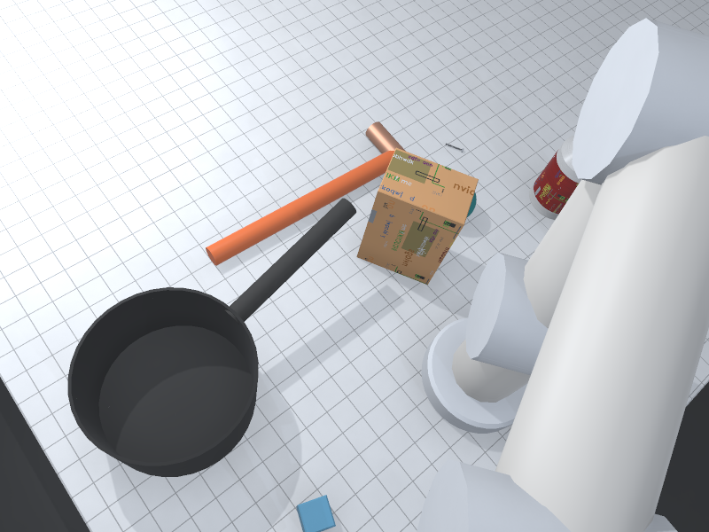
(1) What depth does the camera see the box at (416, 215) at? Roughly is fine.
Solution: around 61 cm
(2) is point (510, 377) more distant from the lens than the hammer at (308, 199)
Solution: no
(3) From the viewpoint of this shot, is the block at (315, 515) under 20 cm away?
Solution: no
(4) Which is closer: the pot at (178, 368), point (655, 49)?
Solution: point (655, 49)
